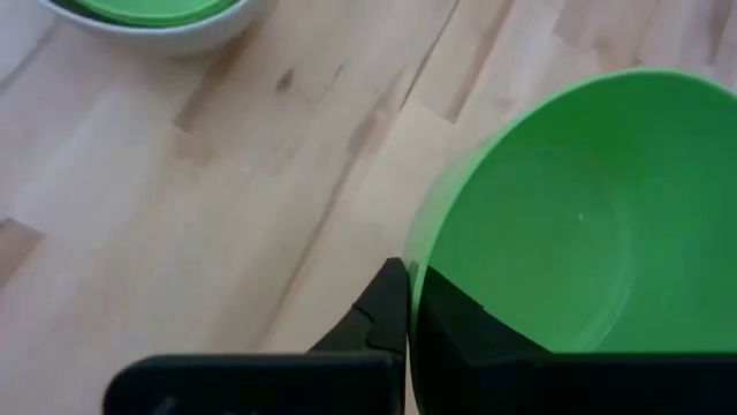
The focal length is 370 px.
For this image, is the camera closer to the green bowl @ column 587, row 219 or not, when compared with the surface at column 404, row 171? Yes.
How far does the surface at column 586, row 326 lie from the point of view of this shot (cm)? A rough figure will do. 15 cm.
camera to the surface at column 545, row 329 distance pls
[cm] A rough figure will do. 14 cm.
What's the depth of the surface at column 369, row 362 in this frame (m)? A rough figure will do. 0.04 m.
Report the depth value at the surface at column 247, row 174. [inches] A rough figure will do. 10 in.
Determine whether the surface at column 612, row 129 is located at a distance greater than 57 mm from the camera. Yes.
